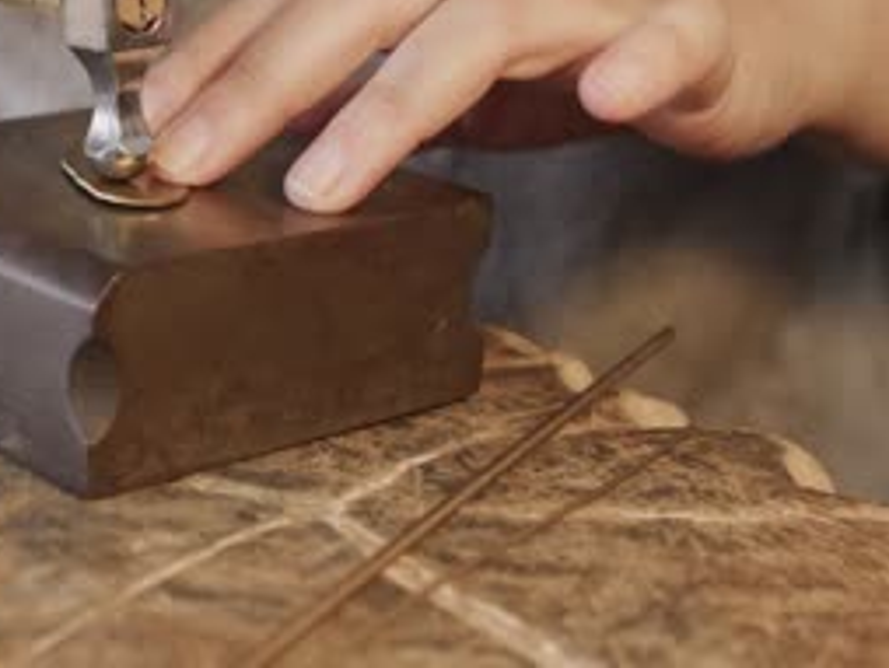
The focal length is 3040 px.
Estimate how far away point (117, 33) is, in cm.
70.5
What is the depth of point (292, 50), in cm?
71.6
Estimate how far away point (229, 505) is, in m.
0.67
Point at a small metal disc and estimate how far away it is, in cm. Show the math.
Pixel: (120, 190)
Edges: (61, 169), (183, 201)
Size in pixels = √((183 - 61)² + (201 - 169)²) = 126 px
Actual size ≈ 2.9 cm
Distance = focal length × actual size / size in pixels = 3040 × 2.9 / 126 = 70.0 cm
